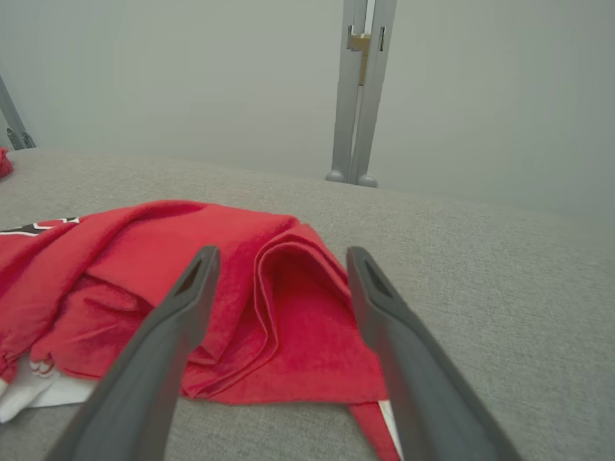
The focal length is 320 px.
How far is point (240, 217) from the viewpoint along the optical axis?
0.21m

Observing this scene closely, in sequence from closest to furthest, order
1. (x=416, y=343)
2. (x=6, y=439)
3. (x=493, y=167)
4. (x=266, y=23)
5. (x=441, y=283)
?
1. (x=416, y=343)
2. (x=6, y=439)
3. (x=441, y=283)
4. (x=266, y=23)
5. (x=493, y=167)

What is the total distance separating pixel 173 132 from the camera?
0.73 m

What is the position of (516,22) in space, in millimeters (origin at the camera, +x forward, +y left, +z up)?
(474, -299, 298)

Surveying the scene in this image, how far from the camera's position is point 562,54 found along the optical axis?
0.48m

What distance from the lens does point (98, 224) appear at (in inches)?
6.74

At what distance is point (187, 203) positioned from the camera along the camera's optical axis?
20.5cm

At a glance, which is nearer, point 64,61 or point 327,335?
point 327,335

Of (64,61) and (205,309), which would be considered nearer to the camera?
(205,309)

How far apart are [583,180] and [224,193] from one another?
602 millimetres

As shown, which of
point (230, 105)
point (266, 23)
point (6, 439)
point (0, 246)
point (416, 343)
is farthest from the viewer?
point (230, 105)

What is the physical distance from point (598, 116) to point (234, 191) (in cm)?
56.5

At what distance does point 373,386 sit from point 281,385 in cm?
4.7

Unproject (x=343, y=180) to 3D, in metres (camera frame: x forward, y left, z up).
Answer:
(0.686, -0.076, 0.105)

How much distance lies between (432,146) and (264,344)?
1.769 ft

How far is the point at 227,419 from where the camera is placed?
0.16m

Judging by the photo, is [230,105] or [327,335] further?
[230,105]

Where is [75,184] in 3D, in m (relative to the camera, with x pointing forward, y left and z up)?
(0.347, 0.278, 0.056)

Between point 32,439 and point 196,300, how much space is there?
0.15 meters

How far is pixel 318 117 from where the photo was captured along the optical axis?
622 millimetres

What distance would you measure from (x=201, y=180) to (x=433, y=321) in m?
0.28

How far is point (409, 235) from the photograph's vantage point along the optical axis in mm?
292

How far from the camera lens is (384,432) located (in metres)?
0.15
